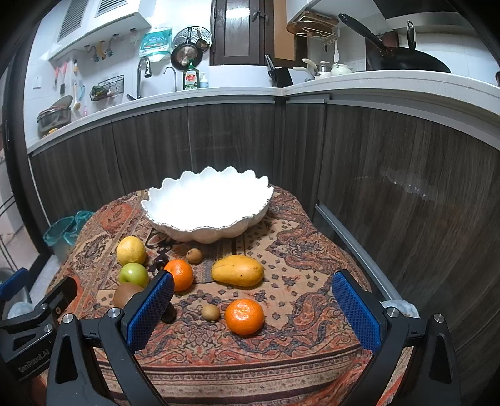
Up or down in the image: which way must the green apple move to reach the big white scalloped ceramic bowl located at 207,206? up
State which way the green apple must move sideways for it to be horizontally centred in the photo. right
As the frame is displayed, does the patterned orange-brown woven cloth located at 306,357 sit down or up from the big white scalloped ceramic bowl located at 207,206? down
